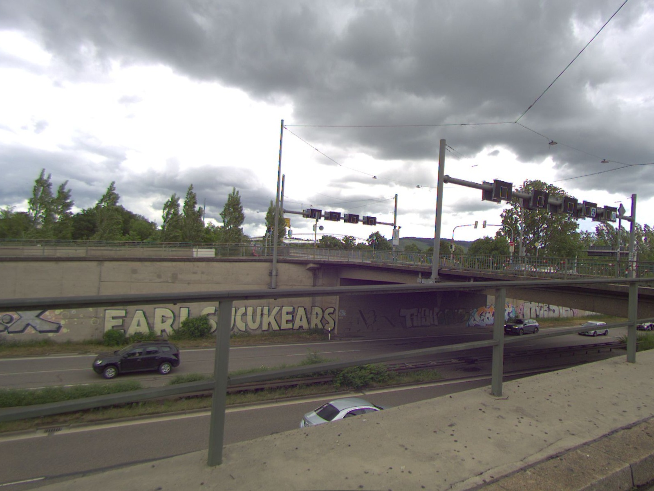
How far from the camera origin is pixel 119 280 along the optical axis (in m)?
30.2

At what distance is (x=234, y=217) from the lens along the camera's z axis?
44.7m

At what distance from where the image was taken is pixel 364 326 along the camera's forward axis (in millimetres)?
39865

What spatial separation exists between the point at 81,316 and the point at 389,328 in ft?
87.2

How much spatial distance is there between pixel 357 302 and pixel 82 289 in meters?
22.9

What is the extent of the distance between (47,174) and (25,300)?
50.4 feet

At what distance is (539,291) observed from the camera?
806 inches

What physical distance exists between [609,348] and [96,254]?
139 feet

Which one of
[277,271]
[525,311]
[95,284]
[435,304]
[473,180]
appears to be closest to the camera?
[473,180]

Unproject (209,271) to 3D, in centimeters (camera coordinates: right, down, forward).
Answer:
(-954, 206, 3311)

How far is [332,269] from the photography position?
38487 millimetres

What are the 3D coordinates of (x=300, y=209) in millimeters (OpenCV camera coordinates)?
(-3678, -4782, 55797)

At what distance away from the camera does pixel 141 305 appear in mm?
30745

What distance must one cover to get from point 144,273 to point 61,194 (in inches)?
789

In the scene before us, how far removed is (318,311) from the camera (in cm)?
3772

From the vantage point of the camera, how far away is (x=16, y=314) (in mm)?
27369

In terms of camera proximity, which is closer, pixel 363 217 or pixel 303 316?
pixel 303 316

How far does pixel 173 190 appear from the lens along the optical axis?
4339cm

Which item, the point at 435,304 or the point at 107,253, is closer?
the point at 107,253

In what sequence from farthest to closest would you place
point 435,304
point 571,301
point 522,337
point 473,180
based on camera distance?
point 435,304, point 522,337, point 473,180, point 571,301

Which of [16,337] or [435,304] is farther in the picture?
[435,304]

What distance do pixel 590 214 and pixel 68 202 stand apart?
5020 cm

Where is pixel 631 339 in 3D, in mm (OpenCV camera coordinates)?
(29343, 8732, 37504)
